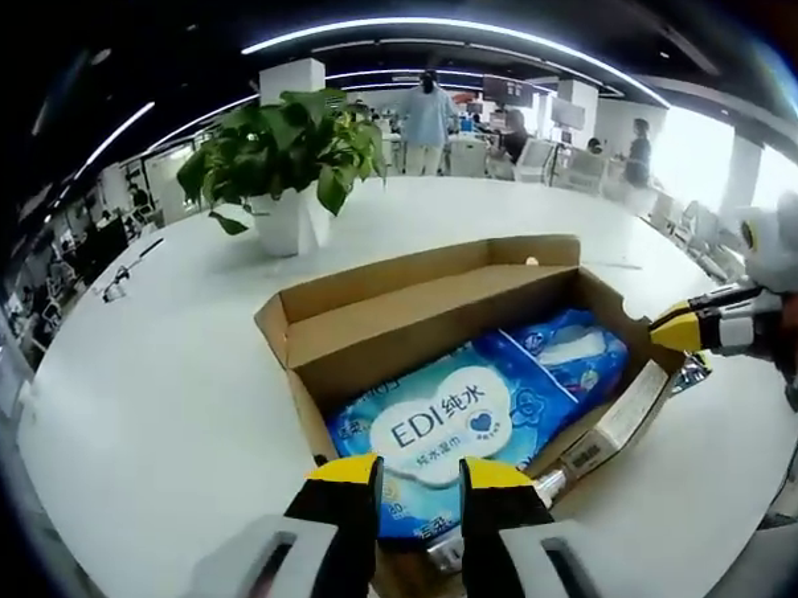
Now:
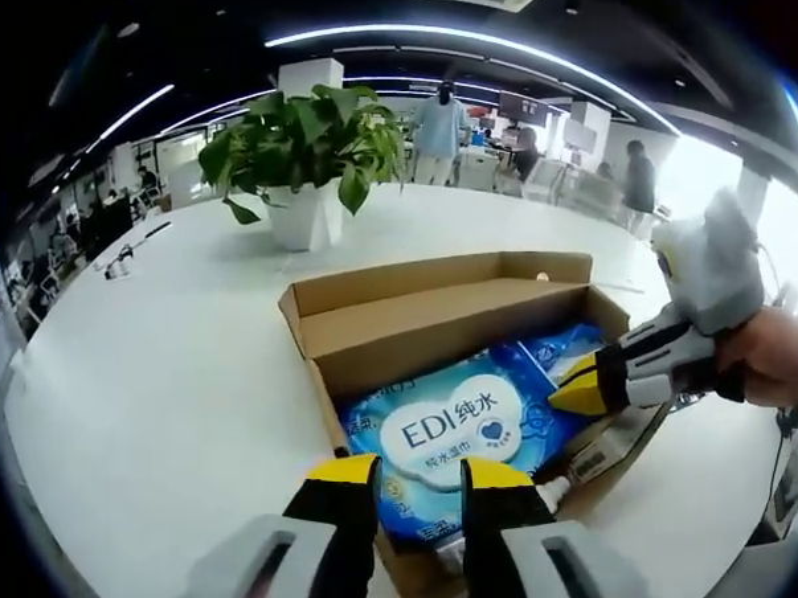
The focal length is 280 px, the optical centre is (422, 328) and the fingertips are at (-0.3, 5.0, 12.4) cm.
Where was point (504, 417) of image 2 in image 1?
[492, 408]
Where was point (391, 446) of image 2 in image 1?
[381, 447]
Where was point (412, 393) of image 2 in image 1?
[397, 393]
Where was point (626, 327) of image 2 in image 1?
[621, 309]
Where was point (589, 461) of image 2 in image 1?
[585, 453]
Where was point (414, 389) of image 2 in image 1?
[399, 389]
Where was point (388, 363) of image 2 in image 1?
[374, 364]
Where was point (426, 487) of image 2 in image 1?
[420, 485]
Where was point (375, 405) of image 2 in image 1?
[361, 408]
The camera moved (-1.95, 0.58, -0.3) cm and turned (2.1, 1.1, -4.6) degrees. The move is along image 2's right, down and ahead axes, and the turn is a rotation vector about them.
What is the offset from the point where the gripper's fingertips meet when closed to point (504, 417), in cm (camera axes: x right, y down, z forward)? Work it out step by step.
Same point in image 1: (492, 408)
Lens distortion: too large to triangulate
Depth ≈ 19.4 cm
Right of the camera ≈ 6.1 cm
Down from the camera ≈ 6.6 cm
From the fingertips = (right, down, depth) − fingertips = (6.1, 6.6, 19.4) − (-0.3, 5.0, 12.4) = (6.4, 1.6, 7.0) cm
Between the fingers? no
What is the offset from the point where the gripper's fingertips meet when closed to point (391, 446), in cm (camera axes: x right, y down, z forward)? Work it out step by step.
Same point in image 1: (381, 447)
Lens distortion: too large to triangulate
Depth ≈ 17.9 cm
Right of the camera ≈ -2.1 cm
Down from the camera ≈ 8.1 cm
From the fingertips = (right, down, depth) − fingertips = (-2.1, 8.1, 17.9) − (-0.3, 5.0, 12.4) = (-1.8, 3.1, 5.5) cm
Between the fingers? no
